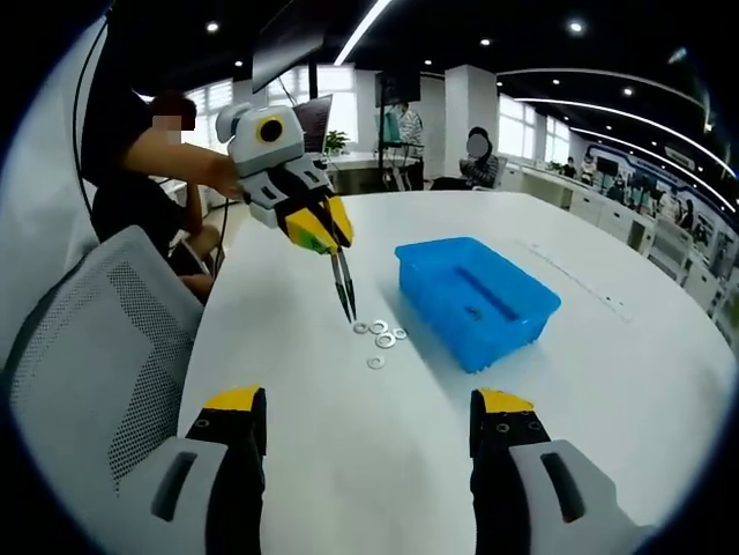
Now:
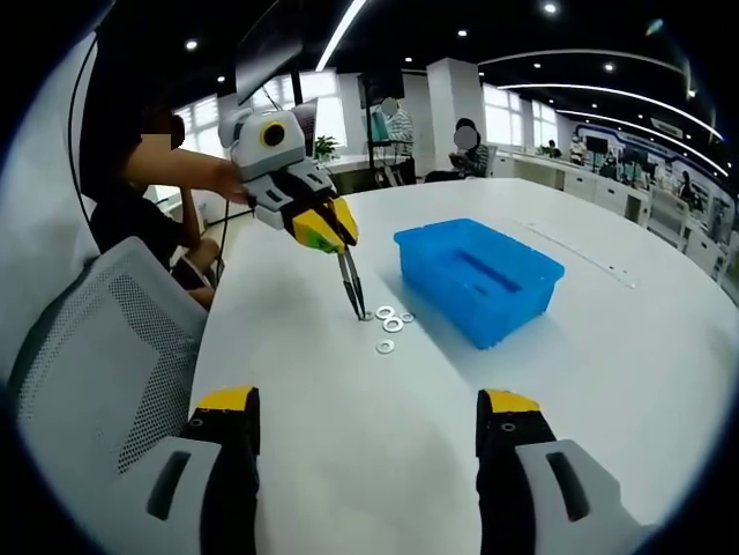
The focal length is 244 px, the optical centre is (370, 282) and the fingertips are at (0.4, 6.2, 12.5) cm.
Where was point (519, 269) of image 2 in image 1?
[515, 295]
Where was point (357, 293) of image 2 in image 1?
[349, 295]
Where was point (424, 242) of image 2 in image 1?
[425, 258]
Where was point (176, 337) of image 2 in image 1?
[171, 329]
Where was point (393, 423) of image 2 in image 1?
[378, 438]
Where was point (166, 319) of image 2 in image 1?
[162, 311]
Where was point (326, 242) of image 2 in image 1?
[318, 242]
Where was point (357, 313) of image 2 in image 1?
[350, 325]
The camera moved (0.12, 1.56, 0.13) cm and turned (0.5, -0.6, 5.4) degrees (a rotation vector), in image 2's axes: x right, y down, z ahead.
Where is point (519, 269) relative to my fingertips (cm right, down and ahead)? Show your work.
Same point in image 1: (515, 295)
Lens distortion: too large to triangulate
Depth: about 24.5 cm
Right of the camera: about 17.2 cm
Down from the camera: about -1.4 cm
From the fingertips = (right, down, depth) - fingertips = (17.2, -1.4, 24.5) - (0.4, 6.2, 12.5) = (16.8, -7.6, 12.0) cm
Is that point where the fingertips would close? no
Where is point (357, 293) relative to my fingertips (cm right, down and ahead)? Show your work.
Same point in image 1: (349, 295)
Lens distortion: small
Without the rotation = (349, 295) rotated by (-0.5, 0.6, -5.4) degrees = (353, 299)
Disparity in y = 299 - 293 = 6 px, too small to triangulate
Depth: about 22.7 cm
Right of the camera = (x - centre x) * depth / focal length = (357 - 370) * 22.7 / 244 = -1.2 cm
Down from the camera = (y - centre y) * depth / focal length = (293 - 282) * 22.7 / 244 = 1.0 cm
From the fingertips = (right, down, depth) - fingertips = (-1.2, 1.0, 22.7) - (0.4, 6.2, 12.5) = (-1.6, -5.2, 10.2) cm
Is that point where the fingertips would close? no
